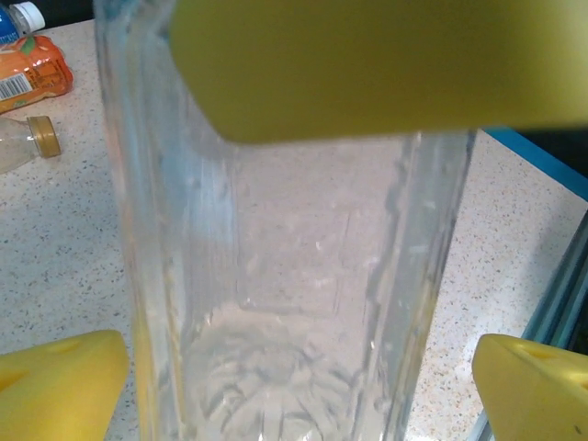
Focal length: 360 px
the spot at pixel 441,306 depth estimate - 36.8 centimeters
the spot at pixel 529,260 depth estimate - 42.8 centimeters
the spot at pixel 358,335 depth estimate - 34.1 centimeters
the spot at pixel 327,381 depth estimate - 31.5 centimeters
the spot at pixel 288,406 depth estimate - 29.9 centimeters
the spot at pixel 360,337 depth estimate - 34.0 centimeters
